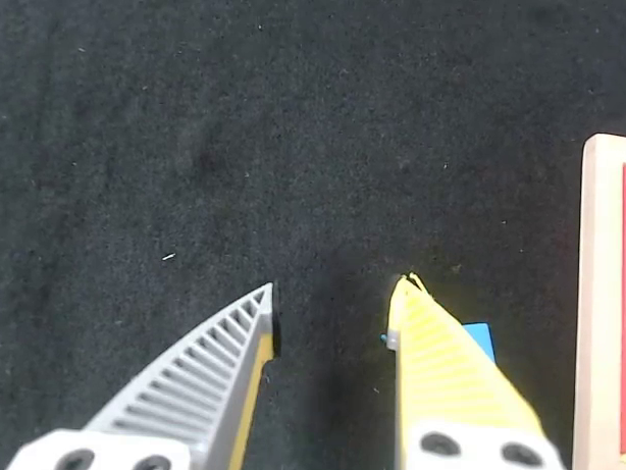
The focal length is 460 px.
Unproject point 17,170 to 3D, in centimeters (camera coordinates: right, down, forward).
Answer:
(-10.7, -2.3, 16.6)

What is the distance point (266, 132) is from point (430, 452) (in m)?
0.13

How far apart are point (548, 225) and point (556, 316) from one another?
0.03 metres

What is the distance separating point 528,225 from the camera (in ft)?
0.55

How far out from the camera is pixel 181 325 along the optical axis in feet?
0.51

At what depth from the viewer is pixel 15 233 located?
0.16 meters

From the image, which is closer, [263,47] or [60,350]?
[60,350]

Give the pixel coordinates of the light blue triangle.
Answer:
(479, 340)

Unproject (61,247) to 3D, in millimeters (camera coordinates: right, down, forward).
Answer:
(-87, 4, 160)

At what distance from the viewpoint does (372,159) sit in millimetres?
171

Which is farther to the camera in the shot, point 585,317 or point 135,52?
point 135,52

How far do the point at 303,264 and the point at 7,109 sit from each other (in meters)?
0.12

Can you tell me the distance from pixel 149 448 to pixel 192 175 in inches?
4.41

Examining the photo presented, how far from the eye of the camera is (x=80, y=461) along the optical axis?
70mm

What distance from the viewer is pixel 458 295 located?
0.16 metres

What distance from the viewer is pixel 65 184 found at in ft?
0.54

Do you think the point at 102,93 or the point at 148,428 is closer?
the point at 148,428

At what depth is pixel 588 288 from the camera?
15.8 cm
